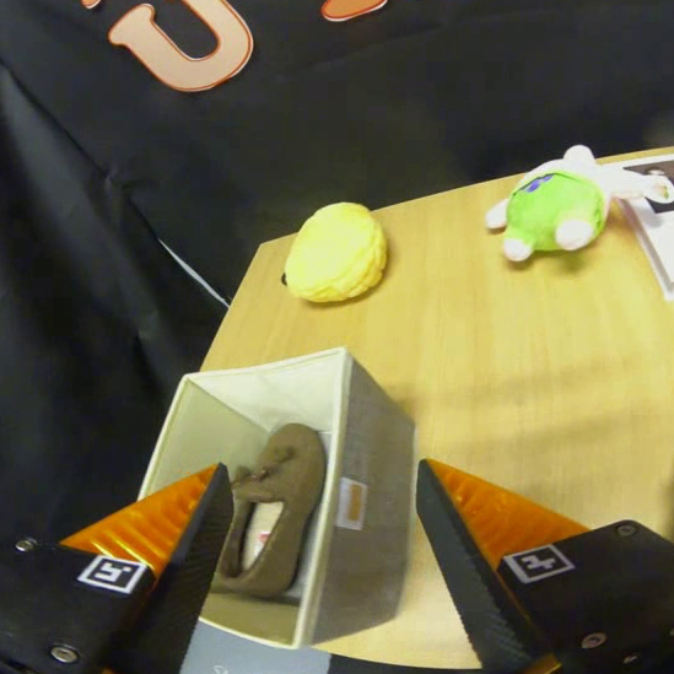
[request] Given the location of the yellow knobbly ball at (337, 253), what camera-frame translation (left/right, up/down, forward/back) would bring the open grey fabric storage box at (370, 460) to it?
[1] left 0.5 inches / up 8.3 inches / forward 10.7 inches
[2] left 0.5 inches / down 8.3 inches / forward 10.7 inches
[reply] [1]
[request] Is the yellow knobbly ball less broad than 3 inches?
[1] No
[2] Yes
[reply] [1]
